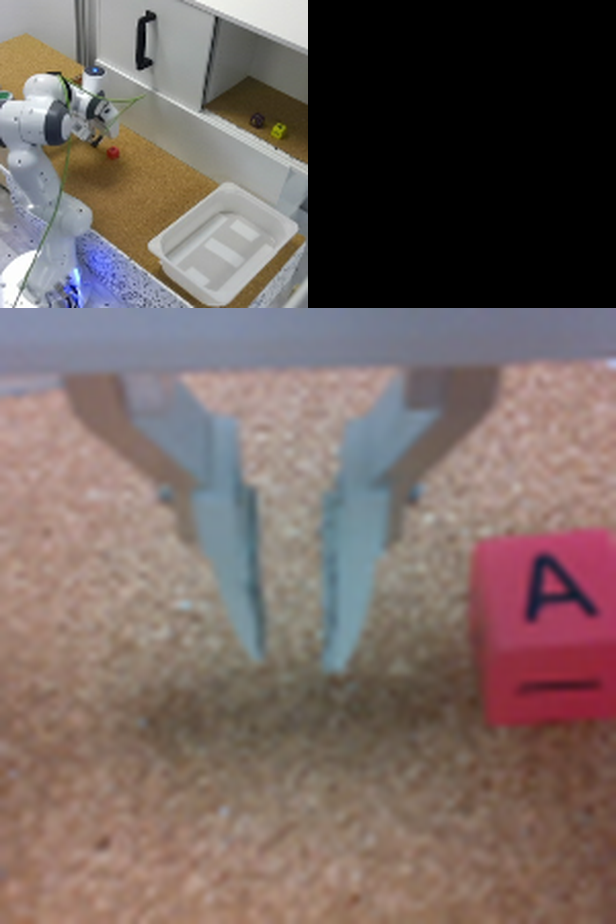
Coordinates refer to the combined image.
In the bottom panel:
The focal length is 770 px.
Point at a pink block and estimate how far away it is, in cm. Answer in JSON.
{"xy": [545, 627], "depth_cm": 17.7}
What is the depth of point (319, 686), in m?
0.215
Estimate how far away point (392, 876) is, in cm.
18.1
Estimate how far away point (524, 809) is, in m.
0.186
